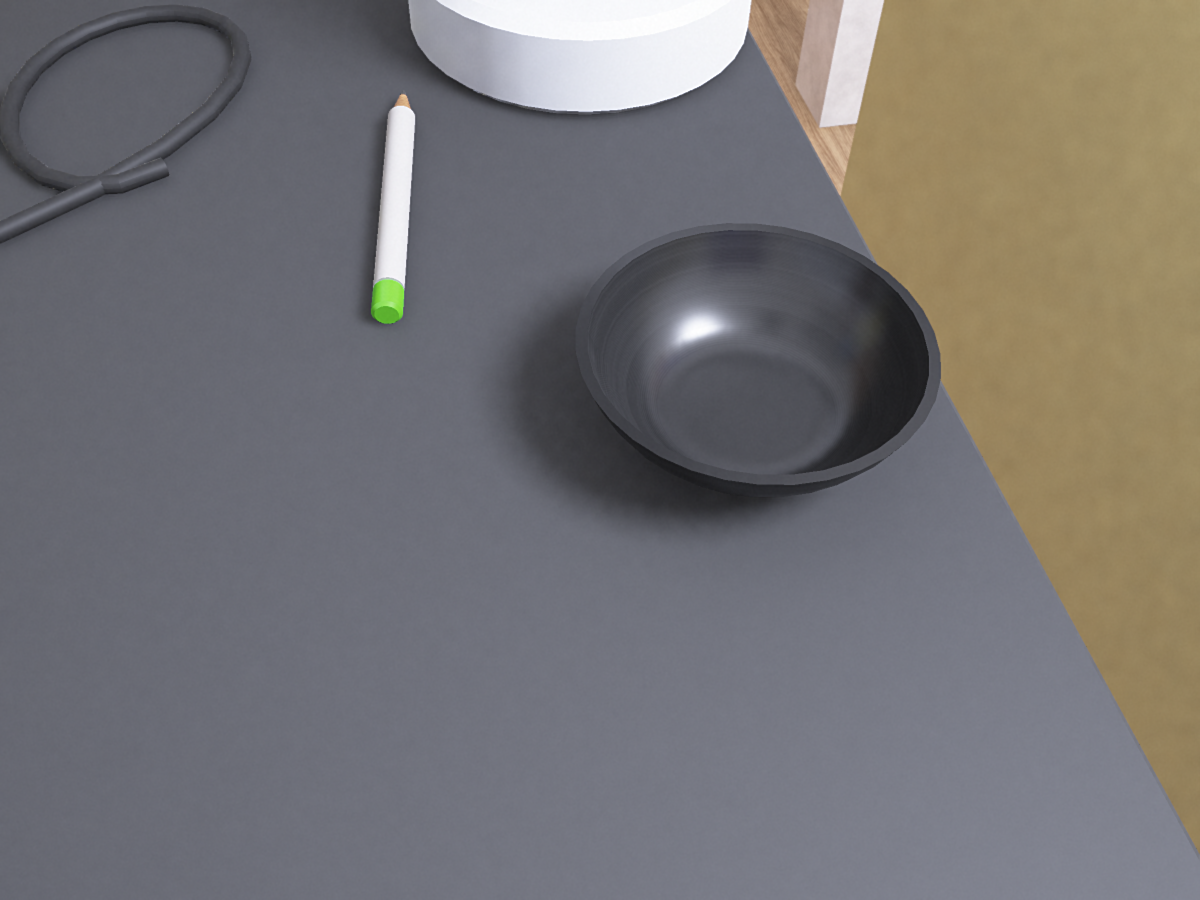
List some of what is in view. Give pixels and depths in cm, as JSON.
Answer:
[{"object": "pen", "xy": [394, 215], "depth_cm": 37.2}]

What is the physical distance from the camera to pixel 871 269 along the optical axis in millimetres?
332

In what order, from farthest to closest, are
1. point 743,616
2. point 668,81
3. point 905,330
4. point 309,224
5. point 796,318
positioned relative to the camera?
point 668,81, point 309,224, point 796,318, point 905,330, point 743,616

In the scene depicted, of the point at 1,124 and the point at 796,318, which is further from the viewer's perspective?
the point at 1,124

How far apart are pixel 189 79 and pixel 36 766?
10.17 inches

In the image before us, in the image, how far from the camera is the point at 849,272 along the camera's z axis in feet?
1.103

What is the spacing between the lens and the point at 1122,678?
695 millimetres

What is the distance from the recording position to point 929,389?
0.997ft

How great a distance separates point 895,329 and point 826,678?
0.324ft

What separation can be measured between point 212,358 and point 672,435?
13.1cm

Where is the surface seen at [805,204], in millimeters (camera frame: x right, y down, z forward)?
(66, -79, 394)

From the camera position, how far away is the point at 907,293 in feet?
1.070

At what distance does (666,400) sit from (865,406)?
5.3cm

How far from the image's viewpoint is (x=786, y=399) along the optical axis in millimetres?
334

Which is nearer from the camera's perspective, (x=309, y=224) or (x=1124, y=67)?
(x=309, y=224)

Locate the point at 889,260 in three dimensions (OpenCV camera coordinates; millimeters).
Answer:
(217, -142, 918)

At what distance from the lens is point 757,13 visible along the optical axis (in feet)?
7.014

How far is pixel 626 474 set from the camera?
0.321m
